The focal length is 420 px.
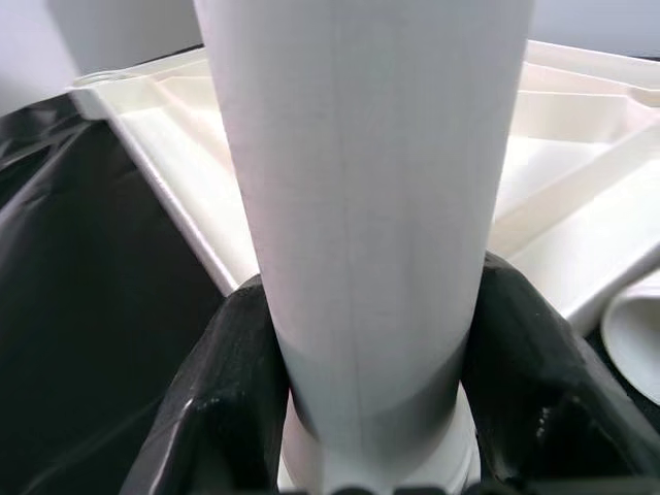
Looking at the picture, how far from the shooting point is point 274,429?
6.4 cm

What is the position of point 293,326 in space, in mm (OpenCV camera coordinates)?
(-6, 13, 63)

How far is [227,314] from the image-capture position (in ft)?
0.223

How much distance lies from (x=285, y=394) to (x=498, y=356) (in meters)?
0.035

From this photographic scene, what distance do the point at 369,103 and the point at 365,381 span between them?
0.134 feet

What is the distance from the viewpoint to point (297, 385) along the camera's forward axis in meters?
0.071

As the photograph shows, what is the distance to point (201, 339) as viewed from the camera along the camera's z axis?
2.60 inches

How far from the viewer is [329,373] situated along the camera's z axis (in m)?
0.065

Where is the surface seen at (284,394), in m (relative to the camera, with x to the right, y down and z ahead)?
(-0.008, 0.025, 0.069)

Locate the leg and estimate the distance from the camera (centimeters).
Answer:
(361, 207), 5.3 centimeters

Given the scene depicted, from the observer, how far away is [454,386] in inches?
2.86

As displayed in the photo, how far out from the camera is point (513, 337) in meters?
0.060

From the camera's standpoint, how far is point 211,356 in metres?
0.061
